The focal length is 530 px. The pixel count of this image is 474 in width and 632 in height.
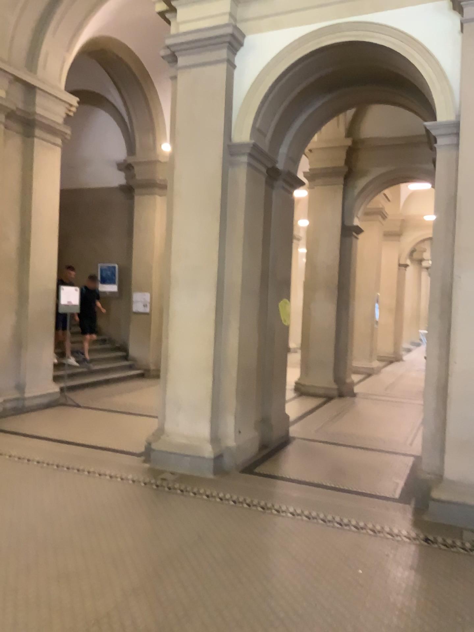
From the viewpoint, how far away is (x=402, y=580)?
3180 millimetres

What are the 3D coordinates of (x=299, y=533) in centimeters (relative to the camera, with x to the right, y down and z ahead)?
(45, 159, 377)

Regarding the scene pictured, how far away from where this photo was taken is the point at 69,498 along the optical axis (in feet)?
13.7

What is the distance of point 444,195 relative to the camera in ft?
14.5

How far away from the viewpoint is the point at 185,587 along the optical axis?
9.86 feet

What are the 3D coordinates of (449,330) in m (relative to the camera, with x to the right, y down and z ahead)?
(1.76, 0.18, 4.37)

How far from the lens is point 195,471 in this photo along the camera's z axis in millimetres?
4867

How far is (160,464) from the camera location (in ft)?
16.2

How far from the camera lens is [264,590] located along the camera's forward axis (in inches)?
119

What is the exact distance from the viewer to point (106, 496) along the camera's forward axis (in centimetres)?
427

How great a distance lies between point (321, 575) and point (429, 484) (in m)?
1.56

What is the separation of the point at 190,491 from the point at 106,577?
145 centimetres

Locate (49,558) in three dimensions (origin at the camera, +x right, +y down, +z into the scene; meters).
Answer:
(-1.15, 1.53, 3.26)

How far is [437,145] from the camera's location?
14.6ft

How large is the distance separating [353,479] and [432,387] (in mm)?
1151
